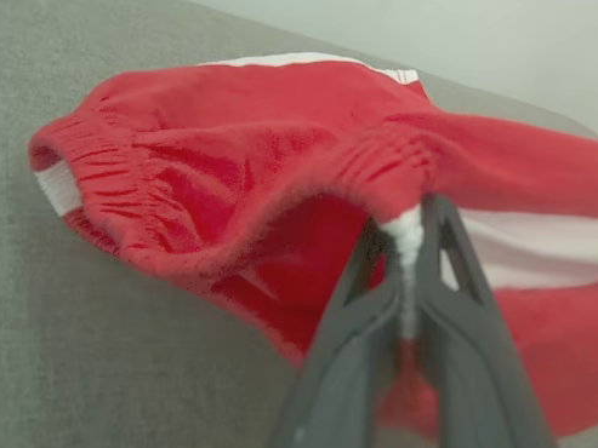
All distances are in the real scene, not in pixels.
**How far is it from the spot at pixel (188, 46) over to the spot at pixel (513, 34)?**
20.8 inches

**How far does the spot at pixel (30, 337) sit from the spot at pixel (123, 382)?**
1.2 inches

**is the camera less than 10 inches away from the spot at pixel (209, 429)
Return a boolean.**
true

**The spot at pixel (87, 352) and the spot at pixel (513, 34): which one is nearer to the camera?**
the spot at pixel (87, 352)

